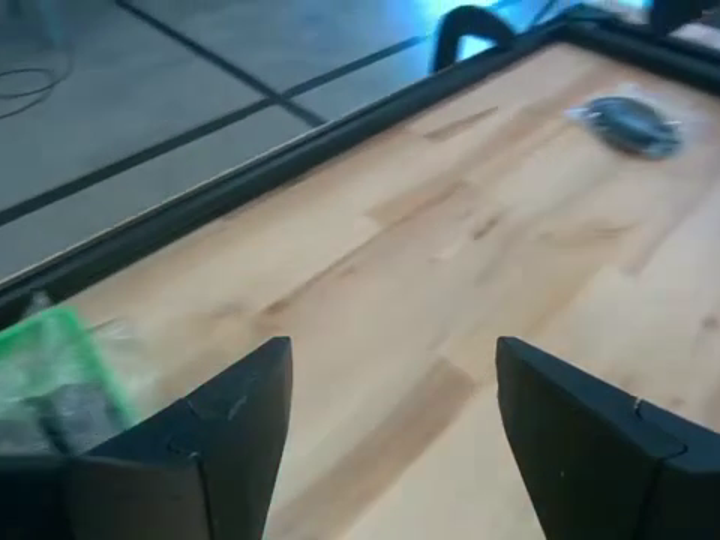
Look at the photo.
To be level with the green tray seen at (2, 396), the gripper must still advance 0.091 metres.
In the photo, the green tray seen at (2, 396) is found to the left of the gripper.
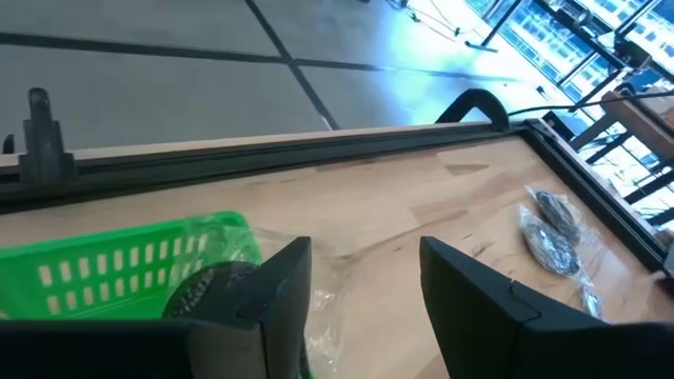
To be level with the green tray seen at (127, 262), the gripper must still advance 0.057 metres.
In the photo, the green tray seen at (127, 262) is found to the left of the gripper.
